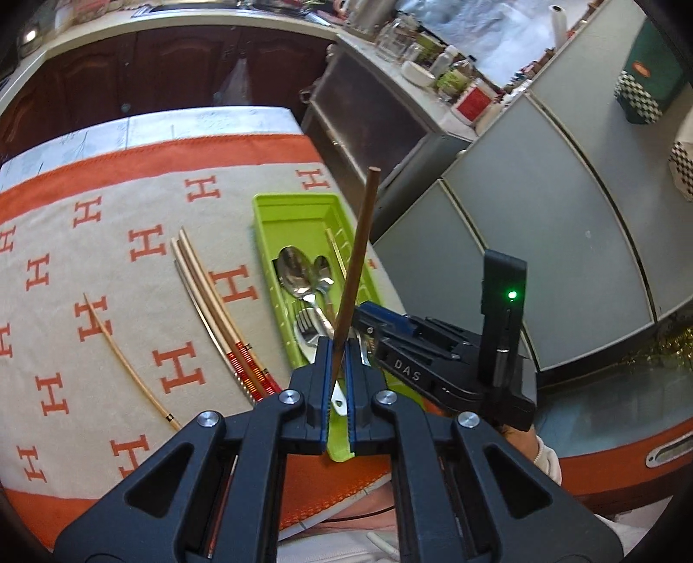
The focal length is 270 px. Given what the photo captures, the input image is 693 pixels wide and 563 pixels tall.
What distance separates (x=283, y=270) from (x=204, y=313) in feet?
0.328

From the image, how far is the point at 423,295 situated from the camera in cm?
75.7

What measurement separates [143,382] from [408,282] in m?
0.734

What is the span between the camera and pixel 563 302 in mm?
420

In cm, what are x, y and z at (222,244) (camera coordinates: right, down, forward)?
(-14.1, -3.3, 29.8)

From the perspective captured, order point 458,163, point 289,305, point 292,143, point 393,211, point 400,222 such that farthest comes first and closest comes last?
point 393,211 → point 400,222 → point 458,163 → point 292,143 → point 289,305

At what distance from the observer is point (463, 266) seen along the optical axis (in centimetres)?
62.5

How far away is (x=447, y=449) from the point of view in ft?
0.185

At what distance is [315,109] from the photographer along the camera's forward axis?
919mm

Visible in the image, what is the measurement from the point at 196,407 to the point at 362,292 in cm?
22.9

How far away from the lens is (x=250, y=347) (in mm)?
255

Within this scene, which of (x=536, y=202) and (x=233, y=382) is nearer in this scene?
(x=233, y=382)

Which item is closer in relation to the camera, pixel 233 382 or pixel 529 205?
pixel 233 382

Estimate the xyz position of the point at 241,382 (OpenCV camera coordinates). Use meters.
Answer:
(-0.099, 0.110, 0.238)

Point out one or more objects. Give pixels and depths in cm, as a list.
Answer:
- cloth [129, 303]: 21.9 cm
- green tray [298, 208]: 34.0 cm

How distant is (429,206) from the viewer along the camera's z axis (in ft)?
2.207

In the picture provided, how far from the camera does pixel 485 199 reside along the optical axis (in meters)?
0.537

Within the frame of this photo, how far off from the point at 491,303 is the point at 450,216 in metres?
0.548
